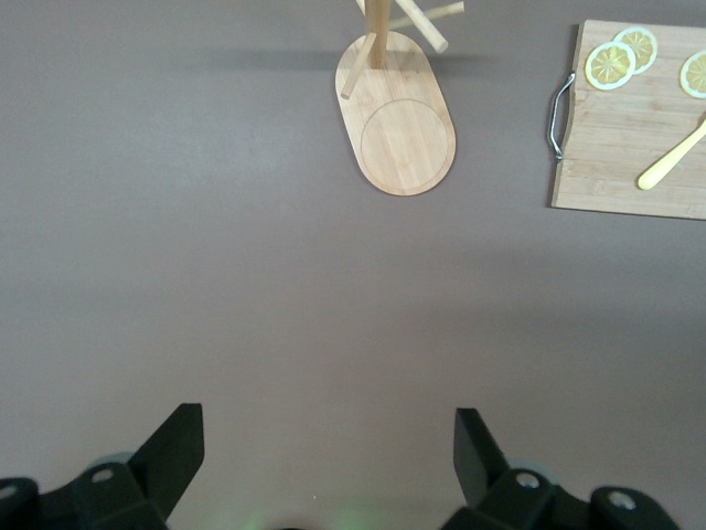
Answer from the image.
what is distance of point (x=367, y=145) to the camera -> That's 58.5 centimetres.
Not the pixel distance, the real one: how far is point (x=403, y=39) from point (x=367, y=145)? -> The distance is about 14.2 centimetres.
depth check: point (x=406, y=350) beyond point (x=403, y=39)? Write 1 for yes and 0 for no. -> 1
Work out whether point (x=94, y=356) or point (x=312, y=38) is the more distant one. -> Point (x=94, y=356) is the more distant one.
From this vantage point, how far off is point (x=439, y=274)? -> Estimated at 62.0 centimetres.
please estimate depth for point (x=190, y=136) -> Estimated at 59.6 centimetres.
